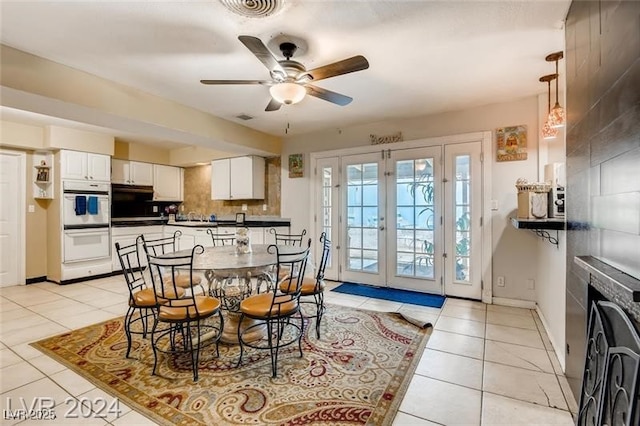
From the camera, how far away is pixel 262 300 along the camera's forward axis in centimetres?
241

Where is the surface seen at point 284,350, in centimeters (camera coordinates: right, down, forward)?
(-30, 116, 252)

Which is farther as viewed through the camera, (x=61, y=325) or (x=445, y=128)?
(x=445, y=128)

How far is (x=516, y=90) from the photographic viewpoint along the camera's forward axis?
3.26 m

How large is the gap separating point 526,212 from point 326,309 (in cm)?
235

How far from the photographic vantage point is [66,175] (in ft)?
15.6

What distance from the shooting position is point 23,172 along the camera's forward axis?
4840 millimetres

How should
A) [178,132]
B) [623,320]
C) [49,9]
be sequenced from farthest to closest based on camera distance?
[178,132], [49,9], [623,320]

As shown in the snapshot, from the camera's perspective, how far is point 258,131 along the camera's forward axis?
489 cm

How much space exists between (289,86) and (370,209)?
2601mm

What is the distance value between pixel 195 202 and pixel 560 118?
6.46m

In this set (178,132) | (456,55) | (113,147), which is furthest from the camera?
(113,147)

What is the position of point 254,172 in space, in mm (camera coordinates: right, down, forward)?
(-1187, -734, 5410)

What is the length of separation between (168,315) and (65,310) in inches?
96.3

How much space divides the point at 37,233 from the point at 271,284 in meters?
4.68

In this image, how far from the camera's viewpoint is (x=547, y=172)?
122 inches

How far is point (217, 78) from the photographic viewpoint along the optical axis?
2928 millimetres

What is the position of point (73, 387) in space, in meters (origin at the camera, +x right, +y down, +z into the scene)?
(-1.68, 1.19, 2.03)

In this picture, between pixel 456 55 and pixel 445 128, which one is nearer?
pixel 456 55

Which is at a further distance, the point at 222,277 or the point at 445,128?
the point at 445,128

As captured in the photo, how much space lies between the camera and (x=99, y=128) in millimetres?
4762

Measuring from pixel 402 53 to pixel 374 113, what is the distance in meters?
1.55

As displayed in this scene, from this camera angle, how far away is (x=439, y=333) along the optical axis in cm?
285
